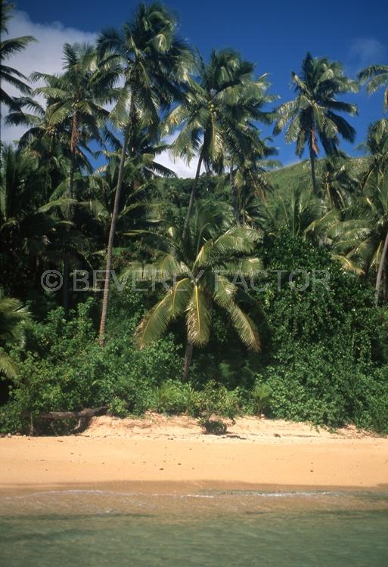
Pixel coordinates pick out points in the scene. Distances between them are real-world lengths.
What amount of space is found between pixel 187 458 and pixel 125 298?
24.9 ft

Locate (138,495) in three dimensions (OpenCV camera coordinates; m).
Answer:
(-1.01, 3.88, 10.41)

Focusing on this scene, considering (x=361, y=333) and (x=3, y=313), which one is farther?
(x=361, y=333)

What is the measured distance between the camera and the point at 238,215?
28594mm

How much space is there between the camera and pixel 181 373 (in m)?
18.0

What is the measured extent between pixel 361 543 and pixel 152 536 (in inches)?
124

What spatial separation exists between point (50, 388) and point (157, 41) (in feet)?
38.9

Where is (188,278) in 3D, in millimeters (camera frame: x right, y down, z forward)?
(-160, -148, 17188)

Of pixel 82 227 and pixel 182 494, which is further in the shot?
pixel 82 227

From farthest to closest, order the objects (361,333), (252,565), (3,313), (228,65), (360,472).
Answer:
1. (228,65)
2. (361,333)
3. (3,313)
4. (360,472)
5. (252,565)

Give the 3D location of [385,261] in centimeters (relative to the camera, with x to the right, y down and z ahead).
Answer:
(897, -101, 2670)

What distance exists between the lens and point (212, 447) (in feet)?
46.4

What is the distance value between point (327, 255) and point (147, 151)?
1380cm

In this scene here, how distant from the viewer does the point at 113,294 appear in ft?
65.9

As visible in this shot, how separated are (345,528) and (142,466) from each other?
4651 mm

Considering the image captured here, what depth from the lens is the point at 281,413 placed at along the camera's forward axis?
17.1 metres

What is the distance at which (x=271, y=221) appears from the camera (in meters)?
24.8

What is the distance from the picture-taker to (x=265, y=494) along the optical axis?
1090 centimetres

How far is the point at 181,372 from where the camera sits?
58.9 feet

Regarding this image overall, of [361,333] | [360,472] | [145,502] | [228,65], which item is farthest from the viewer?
[228,65]

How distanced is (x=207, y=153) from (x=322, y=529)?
17.5 meters

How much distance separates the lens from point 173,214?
1235 inches

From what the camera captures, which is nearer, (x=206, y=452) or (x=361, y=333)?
(x=206, y=452)
